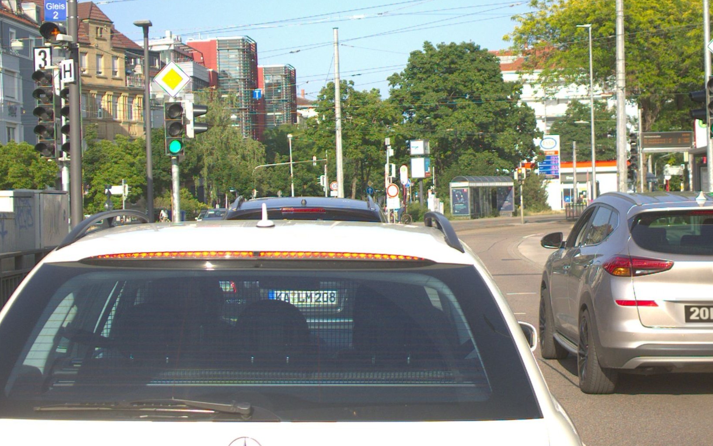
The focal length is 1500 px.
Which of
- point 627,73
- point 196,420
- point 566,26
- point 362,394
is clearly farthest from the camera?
point 627,73

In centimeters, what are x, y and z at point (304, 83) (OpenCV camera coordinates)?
(-190, -506, 5472)

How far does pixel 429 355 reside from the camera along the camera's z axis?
3.44m

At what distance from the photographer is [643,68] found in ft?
224

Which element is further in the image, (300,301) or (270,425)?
(300,301)

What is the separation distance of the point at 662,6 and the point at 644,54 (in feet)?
7.86

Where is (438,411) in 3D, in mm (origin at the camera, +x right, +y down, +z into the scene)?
(185, 423, 3380)

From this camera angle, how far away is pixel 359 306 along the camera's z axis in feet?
12.1

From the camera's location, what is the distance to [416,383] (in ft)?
12.1

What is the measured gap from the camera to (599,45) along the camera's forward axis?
69.0 m

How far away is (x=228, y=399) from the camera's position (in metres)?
3.34

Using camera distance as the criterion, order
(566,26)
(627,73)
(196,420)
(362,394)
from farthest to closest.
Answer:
(627,73)
(566,26)
(362,394)
(196,420)

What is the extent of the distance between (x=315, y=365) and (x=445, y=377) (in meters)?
0.33

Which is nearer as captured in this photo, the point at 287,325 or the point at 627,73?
the point at 287,325

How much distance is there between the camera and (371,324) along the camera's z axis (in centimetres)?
368

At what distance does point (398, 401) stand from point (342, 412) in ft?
0.83

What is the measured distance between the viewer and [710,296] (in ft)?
38.2

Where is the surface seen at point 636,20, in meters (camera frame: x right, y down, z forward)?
(12.40, -8.89, 66.35)

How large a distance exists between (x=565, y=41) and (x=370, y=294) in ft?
222

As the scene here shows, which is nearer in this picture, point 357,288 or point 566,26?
point 357,288

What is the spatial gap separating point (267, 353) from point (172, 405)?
25cm

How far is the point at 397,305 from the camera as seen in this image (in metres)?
3.56

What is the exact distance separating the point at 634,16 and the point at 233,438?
64894mm
